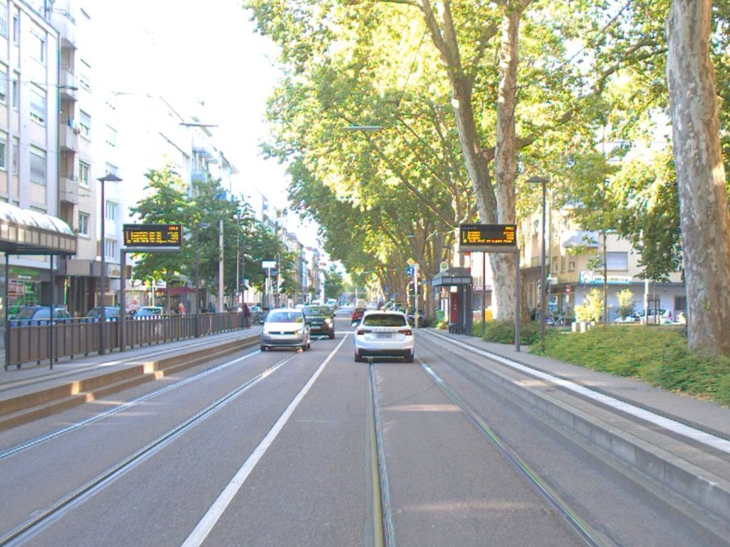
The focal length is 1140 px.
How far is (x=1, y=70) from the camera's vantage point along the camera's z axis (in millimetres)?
50857

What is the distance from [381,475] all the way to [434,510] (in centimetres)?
212

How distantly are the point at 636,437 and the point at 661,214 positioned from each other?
38395mm

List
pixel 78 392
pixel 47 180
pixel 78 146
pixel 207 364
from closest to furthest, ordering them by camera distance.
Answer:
pixel 78 392 → pixel 207 364 → pixel 47 180 → pixel 78 146

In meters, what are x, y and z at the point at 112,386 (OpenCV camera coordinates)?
(-4.46, 1.91, 20.26)

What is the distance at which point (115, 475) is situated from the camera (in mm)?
10794

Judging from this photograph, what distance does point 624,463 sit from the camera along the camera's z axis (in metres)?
10.2

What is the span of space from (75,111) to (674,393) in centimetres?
5202

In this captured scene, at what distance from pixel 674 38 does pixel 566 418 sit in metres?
7.86

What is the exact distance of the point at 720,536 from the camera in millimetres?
7124

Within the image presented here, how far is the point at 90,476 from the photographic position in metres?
10.6

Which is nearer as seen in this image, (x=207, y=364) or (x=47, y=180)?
(x=207, y=364)

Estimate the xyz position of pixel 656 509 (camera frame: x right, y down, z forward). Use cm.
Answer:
(220, 170, 852)

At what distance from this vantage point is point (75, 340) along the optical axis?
2809cm

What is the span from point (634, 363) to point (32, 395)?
35.2ft

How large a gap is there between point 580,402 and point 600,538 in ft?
22.3

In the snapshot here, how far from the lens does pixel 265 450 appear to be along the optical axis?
12.2 metres

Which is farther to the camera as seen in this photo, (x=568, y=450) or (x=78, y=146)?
(x=78, y=146)

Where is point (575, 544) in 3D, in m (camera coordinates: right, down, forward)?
(1.39, 1.70, 7.44)

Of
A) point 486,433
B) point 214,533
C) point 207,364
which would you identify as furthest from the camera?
point 207,364

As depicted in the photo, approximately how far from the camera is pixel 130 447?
12.8 metres

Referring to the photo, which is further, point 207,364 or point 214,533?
point 207,364

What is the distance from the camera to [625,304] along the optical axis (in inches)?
2828
